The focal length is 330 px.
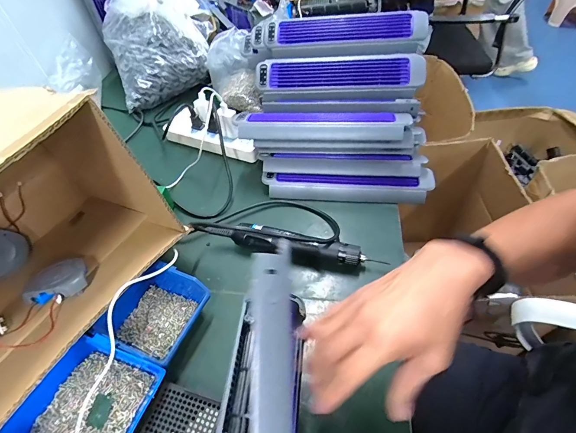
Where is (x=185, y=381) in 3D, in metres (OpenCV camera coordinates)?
(-0.128, 0.205, 0.410)

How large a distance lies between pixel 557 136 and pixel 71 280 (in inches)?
75.58

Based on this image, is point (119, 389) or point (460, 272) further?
point (119, 389)

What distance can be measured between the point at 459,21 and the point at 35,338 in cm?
174.2

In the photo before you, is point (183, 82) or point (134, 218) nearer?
point (134, 218)

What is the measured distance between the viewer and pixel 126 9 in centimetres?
81.9

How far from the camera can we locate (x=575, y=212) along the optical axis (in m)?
0.354

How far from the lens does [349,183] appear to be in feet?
1.930

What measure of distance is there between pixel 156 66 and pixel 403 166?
2.040 ft

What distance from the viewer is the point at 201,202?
24.04 inches

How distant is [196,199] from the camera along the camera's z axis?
2.018 ft

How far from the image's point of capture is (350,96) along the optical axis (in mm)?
609

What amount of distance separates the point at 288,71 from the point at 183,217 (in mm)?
333

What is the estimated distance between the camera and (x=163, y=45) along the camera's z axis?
786 mm

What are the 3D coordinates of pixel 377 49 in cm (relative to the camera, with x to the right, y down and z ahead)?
(16.7, -31.0, 61.2)

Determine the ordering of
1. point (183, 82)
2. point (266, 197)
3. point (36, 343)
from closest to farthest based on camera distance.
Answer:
point (36, 343) < point (266, 197) < point (183, 82)

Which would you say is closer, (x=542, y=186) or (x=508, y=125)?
(x=542, y=186)

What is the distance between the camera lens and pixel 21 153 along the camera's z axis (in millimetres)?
295

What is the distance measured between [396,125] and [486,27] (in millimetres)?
1738

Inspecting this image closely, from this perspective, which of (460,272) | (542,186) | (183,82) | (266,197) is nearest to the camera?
(460,272)

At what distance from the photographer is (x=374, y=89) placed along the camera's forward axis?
23.41 inches

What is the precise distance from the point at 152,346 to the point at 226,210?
0.255m

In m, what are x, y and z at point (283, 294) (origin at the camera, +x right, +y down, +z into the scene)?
(-0.003, 0.056, 0.236)
